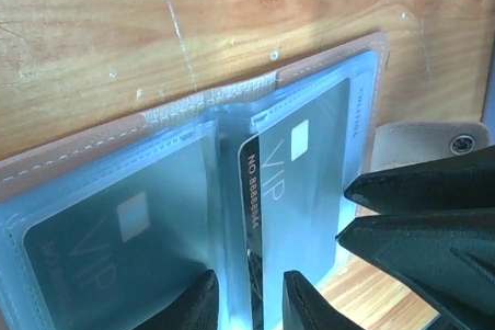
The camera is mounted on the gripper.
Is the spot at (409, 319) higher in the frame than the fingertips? no
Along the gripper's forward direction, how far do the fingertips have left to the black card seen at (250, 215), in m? 0.008 m
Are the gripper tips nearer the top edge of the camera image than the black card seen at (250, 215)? no
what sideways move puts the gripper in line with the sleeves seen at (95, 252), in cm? left by 3.4 cm
